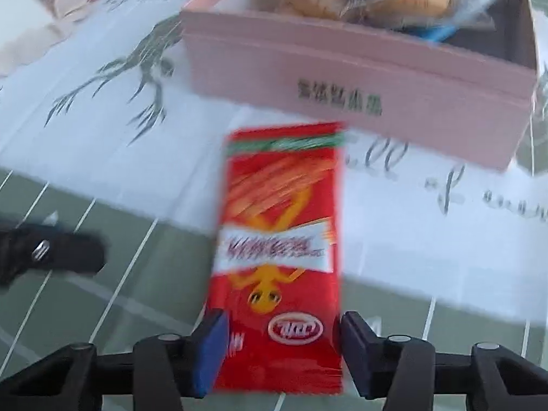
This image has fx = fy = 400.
Would the NumPy slice img[:, img.shape[1] // 2:] include the part of the pink box at pixel 462,100? yes
In which direction, left or right, would the pink box at pixel 462,100 travel across the frame if it were taken away from the middle? right
